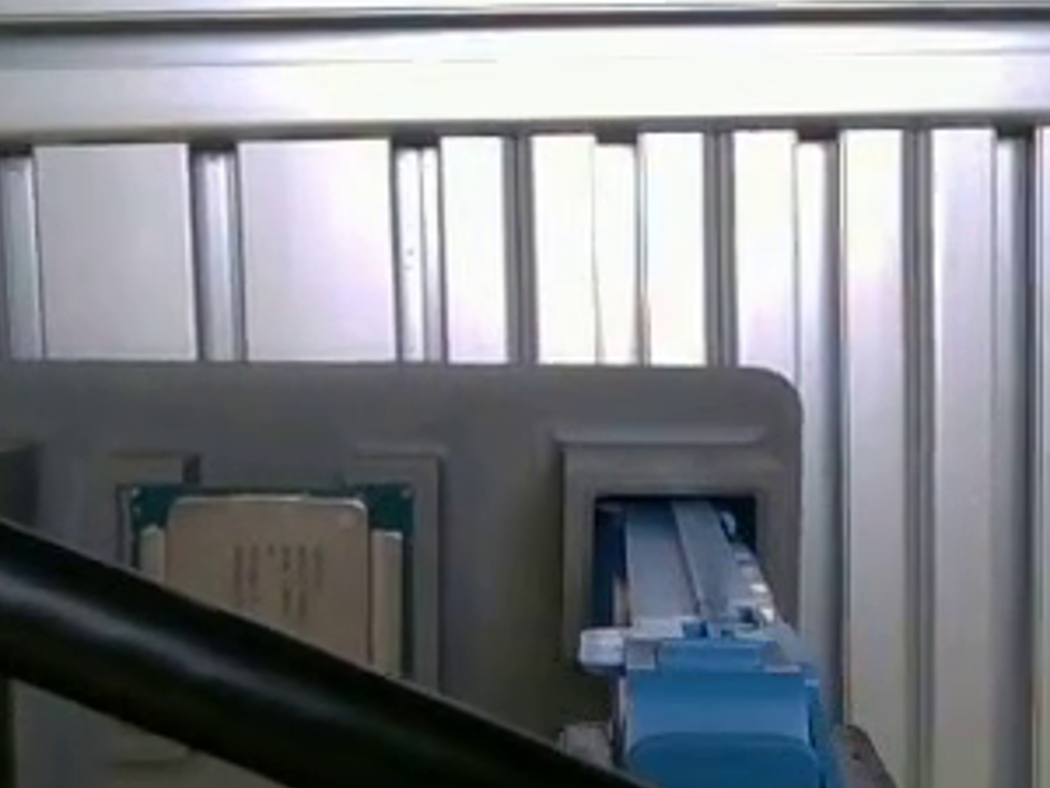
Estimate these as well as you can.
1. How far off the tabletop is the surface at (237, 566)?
23mm
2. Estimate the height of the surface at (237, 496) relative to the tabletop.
20mm
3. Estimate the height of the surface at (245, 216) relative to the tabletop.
0mm
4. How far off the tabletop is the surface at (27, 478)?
17mm
